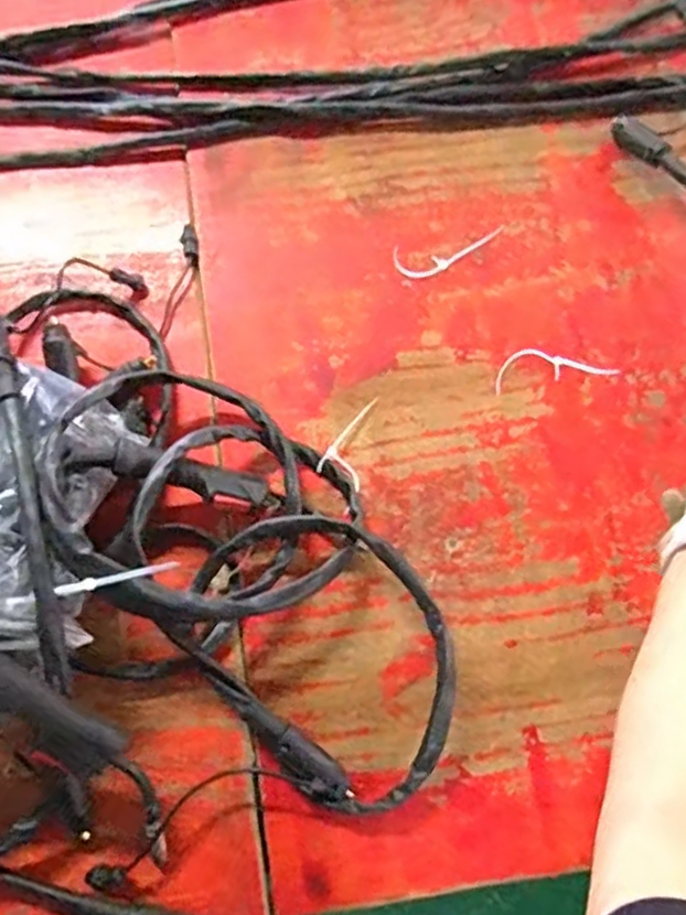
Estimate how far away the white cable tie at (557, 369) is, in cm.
79.2
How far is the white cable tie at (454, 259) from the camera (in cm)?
82.3
